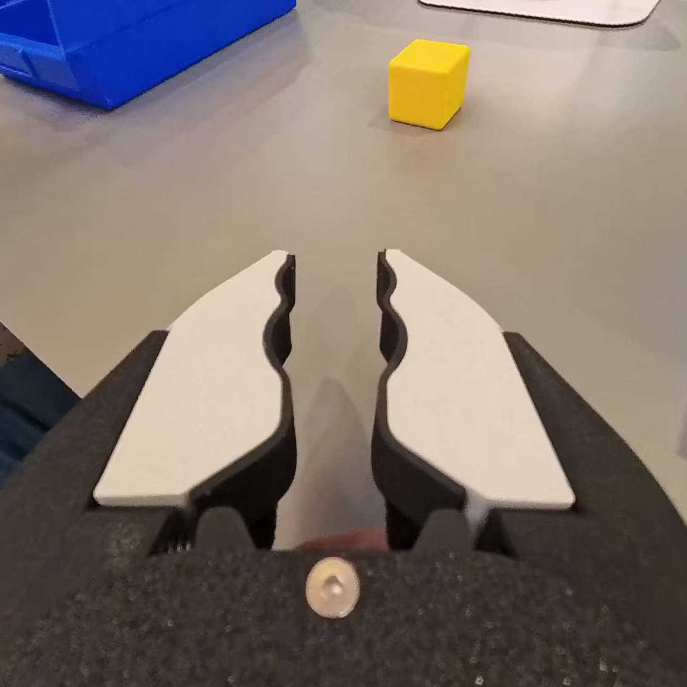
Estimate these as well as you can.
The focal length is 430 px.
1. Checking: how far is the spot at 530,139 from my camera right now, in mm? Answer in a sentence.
From where the picture was taken, the spot at 530,139 is about 270 millimetres away.
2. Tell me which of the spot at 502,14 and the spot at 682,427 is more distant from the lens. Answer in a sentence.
When the spot at 502,14 and the spot at 682,427 are compared by camera distance, the farther is the spot at 502,14.
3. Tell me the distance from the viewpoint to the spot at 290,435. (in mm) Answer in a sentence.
The spot at 290,435 has a depth from the camera of 76 millimetres.
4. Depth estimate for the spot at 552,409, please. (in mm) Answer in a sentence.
Looking through the camera, the spot at 552,409 is about 79 millimetres away.
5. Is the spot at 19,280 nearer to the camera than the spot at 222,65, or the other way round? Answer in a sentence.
In the comparison between the spot at 222,65 and the spot at 19,280, the closer to the camera is the spot at 19,280.
